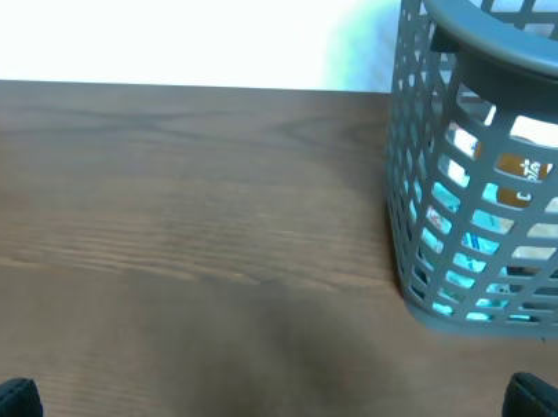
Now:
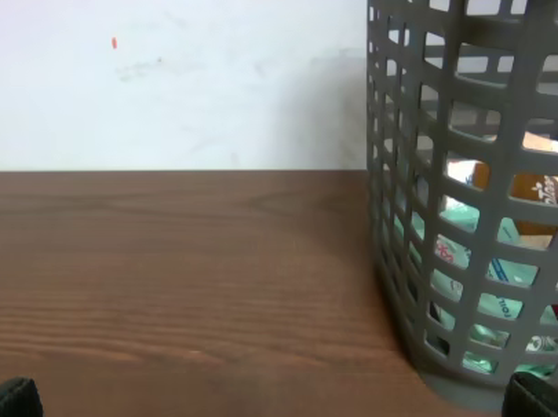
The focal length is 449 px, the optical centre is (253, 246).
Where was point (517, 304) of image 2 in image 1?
[482, 264]
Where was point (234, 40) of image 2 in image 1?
out of view
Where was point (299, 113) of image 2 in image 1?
[335, 36]
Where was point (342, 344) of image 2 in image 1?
[350, 274]
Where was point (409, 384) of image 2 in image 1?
[396, 309]
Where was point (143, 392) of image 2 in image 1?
[203, 305]
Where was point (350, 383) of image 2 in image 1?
[353, 305]
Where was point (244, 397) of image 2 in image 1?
[275, 312]
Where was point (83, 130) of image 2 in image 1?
[128, 45]
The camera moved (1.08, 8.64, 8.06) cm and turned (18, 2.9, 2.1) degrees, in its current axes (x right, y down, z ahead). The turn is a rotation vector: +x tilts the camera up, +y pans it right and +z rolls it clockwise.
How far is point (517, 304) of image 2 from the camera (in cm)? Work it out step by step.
In image 1: (482, 264)
Lens distortion: small
Without the rotation = (482, 264) rotated by (-18, -2.9, -2.1) degrees = (470, 401)
Parallax in y = 401 − 304 = 97 px
Pixels from centre = 401 − 246 = 155 px
Depth = (focal length × move down − pixels from centre × move ahead) ÷ parallax = (449 × 8.64 − 155 × 8.06) ÷ 97 = (3879.36 − 1249.3) ÷ 97 = 2630.06 ÷ 97 = 27.1 cm
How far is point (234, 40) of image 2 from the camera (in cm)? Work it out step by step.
In image 1: out of view, so can't triangulate
Depth ≈ 53.9 cm
